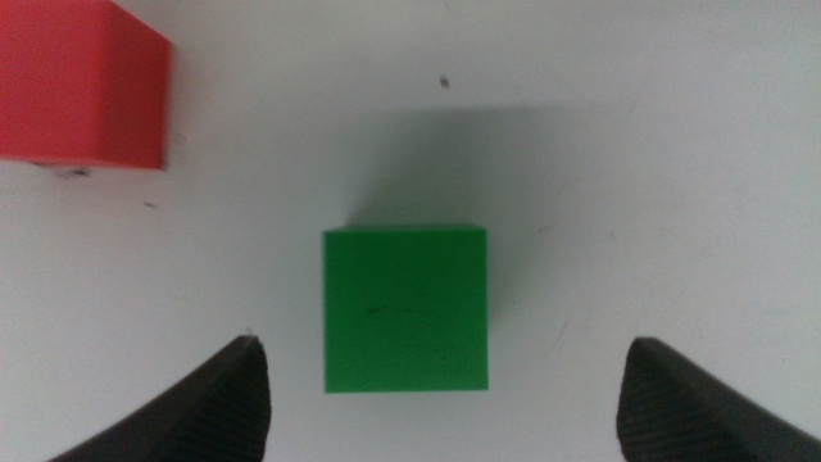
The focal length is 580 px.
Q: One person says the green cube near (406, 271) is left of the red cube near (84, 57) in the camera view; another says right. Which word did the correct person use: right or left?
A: Right
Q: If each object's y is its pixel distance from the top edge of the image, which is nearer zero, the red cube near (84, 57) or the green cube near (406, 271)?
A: The red cube
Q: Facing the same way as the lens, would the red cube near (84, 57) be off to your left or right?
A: Left
